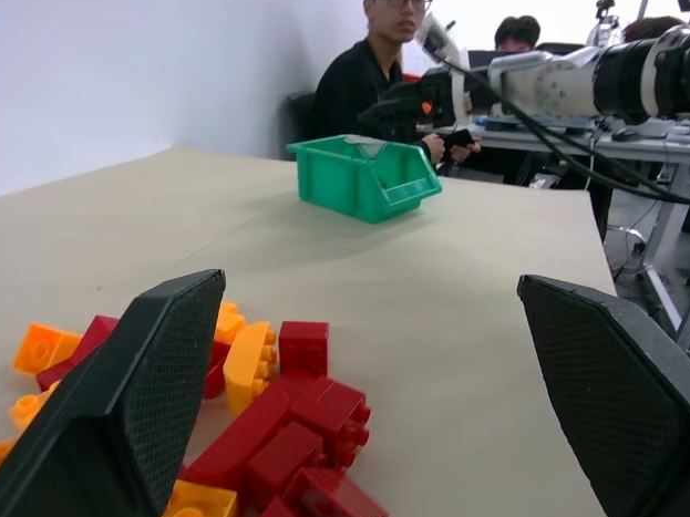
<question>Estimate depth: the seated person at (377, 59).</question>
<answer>Depth: 112.9 cm.</answer>
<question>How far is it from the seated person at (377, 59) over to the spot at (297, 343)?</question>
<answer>Estimated: 104.6 cm.</answer>
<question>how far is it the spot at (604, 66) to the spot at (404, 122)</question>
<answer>About 20.3 cm.</answer>
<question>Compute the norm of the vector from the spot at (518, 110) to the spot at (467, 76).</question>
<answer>Straight line: 6.3 cm.</answer>
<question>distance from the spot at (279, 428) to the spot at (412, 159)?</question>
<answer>Close to 42.9 cm.</answer>
